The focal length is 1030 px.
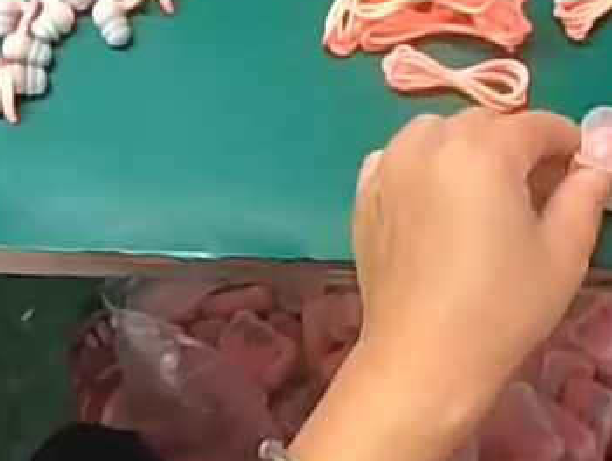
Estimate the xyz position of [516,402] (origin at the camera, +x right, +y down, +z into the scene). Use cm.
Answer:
(13.9, 11.3, 69.6)

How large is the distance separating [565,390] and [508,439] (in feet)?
0.178

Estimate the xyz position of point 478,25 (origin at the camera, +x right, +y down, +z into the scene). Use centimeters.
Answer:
(7.0, -8.3, 42.4)

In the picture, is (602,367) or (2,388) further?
(2,388)

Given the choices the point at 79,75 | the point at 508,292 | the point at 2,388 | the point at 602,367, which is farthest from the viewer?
the point at 2,388

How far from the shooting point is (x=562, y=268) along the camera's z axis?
34.2cm

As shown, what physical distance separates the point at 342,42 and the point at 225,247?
10.0cm

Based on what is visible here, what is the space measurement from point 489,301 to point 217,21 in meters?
0.189

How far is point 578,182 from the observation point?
374 millimetres

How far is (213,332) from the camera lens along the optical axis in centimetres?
77.9

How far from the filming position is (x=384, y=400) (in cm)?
33.1

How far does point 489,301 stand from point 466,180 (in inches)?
1.55

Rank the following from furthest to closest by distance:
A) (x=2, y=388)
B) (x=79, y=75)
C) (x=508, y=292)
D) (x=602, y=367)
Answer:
(x=2, y=388), (x=602, y=367), (x=79, y=75), (x=508, y=292)

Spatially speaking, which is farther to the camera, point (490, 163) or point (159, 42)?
point (159, 42)

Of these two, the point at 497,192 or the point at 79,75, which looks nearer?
the point at 497,192

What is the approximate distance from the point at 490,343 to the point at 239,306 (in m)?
0.482

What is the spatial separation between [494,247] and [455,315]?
2.5 centimetres

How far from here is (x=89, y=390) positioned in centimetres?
108.7

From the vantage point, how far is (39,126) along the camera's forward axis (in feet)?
1.384

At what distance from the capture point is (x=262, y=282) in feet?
2.628

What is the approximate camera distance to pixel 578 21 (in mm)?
436

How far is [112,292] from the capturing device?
2.348 ft

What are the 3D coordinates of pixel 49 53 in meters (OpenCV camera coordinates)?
(-0.107, -0.074, 0.425)
